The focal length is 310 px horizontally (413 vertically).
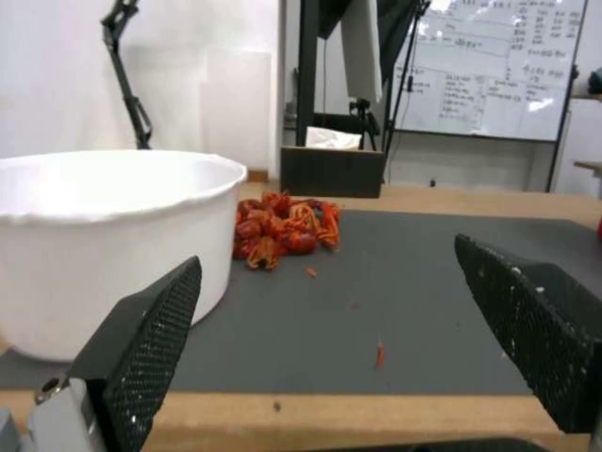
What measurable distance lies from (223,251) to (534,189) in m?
3.74

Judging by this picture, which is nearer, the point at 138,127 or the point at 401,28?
the point at 138,127

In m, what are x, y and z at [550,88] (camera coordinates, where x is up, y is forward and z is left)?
(0.901, 2.588, -2.155)

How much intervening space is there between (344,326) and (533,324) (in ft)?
0.66

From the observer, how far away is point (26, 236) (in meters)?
0.18

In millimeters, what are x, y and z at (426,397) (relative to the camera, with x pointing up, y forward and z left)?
(-88, 211, -88)

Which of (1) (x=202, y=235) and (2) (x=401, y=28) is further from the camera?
(2) (x=401, y=28)

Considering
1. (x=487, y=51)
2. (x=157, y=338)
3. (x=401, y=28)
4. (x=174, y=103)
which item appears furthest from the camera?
(x=487, y=51)

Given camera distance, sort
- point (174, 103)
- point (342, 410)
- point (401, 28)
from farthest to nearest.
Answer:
1. point (401, 28)
2. point (174, 103)
3. point (342, 410)

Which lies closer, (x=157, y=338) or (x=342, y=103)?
(x=157, y=338)

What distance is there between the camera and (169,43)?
72.9 centimetres

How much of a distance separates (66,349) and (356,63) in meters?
1.44

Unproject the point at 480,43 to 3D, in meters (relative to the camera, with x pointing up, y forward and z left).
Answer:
(1.135, 2.475, -1.482)

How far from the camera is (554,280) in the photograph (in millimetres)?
84

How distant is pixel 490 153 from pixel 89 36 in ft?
10.89

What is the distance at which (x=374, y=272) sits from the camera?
0.36 meters

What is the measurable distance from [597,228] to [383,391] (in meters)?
0.57

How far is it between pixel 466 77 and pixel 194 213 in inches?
113.80

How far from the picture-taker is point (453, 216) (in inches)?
23.10

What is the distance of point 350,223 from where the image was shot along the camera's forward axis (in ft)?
1.70

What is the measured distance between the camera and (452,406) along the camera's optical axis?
20.6 cm

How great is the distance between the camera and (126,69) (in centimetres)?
73.9

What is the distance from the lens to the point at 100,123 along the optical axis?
76.3 centimetres
